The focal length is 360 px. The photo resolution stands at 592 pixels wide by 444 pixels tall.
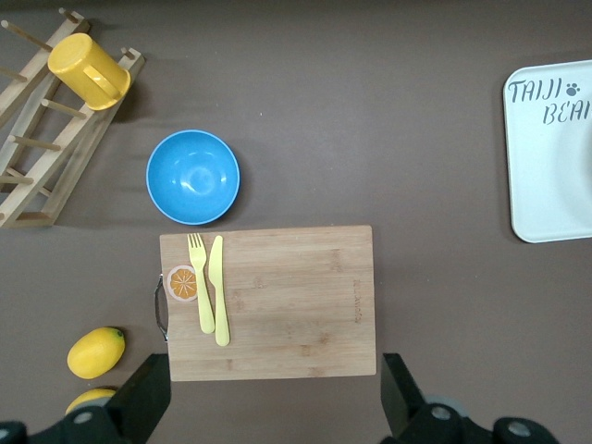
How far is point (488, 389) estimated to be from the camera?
1.879 feet

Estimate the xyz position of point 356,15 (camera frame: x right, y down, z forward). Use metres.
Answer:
(0.088, -0.320, 0.540)

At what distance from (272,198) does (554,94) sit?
45.8cm

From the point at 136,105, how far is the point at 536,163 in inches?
24.60

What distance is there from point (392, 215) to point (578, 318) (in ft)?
1.11

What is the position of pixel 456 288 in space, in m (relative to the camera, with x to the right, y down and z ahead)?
(0.249, 0.098, 0.564)

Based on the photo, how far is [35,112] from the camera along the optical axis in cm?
54.1

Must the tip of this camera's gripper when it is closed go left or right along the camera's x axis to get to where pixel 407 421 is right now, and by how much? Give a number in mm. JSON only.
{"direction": "right", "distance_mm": 44}

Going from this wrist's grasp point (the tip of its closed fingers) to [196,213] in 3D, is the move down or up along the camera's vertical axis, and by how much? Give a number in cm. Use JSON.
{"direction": "up", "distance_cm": 8.1}

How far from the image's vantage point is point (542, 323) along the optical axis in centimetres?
56.4

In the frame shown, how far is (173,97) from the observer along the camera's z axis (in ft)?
1.82

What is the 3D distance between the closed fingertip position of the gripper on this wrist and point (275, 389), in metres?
0.46

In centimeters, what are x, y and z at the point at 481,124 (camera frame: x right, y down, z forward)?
(28.0, -15.6, 54.6)

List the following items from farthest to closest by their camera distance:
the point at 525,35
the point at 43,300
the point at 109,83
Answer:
1. the point at 43,300
2. the point at 525,35
3. the point at 109,83

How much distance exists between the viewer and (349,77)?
0.55 metres

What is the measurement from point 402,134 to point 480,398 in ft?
1.44

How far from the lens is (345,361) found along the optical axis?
0.56 m

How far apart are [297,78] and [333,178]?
6.40 inches

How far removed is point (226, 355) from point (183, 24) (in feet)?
1.71

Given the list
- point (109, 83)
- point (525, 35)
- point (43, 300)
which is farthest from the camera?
point (43, 300)

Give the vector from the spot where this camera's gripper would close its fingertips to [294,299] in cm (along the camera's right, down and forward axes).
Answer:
(0.4, 5.1, 39.3)

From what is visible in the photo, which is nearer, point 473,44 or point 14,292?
point 473,44

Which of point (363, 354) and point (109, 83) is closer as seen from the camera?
point (109, 83)

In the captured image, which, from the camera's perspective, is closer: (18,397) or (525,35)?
(525,35)

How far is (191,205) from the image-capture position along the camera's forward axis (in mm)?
541

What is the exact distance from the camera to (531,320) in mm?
564

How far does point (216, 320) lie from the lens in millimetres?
558
